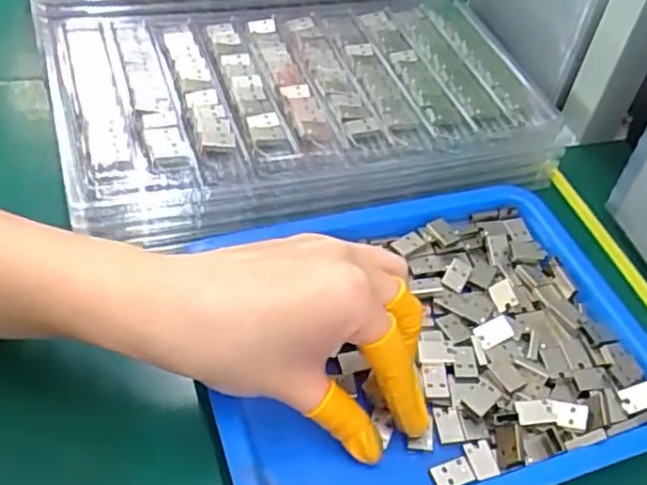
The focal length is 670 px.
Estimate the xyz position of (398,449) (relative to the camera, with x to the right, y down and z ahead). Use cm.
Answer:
(3.4, 9.4, 29.7)

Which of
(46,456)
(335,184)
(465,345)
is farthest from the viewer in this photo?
(335,184)

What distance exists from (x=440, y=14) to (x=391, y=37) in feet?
0.21

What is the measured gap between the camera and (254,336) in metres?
0.24

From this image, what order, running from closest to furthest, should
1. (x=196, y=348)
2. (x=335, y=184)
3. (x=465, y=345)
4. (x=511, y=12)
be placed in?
1. (x=196, y=348)
2. (x=465, y=345)
3. (x=335, y=184)
4. (x=511, y=12)

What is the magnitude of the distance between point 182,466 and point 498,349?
0.527ft

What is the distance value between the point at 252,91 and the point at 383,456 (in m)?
0.23

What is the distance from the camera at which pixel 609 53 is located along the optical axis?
0.44 metres

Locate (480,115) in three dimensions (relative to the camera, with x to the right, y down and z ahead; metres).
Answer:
(0.098, -0.079, 0.417)

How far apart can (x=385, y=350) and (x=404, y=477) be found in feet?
0.22

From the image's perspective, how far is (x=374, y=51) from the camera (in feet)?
1.46

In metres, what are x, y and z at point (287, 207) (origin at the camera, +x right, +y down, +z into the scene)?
(-0.019, -0.019, 0.367)

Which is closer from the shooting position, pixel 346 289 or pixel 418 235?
pixel 346 289

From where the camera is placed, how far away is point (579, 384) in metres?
0.32

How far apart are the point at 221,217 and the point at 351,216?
0.07 metres

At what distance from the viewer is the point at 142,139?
37.0cm

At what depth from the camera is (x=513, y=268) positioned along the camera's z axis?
371 millimetres

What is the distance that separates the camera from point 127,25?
1.483 feet

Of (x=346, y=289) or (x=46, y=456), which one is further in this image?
(x=46, y=456)

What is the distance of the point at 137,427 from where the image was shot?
0.30 meters

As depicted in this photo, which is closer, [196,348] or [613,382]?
[196,348]

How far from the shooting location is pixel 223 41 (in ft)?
1.46
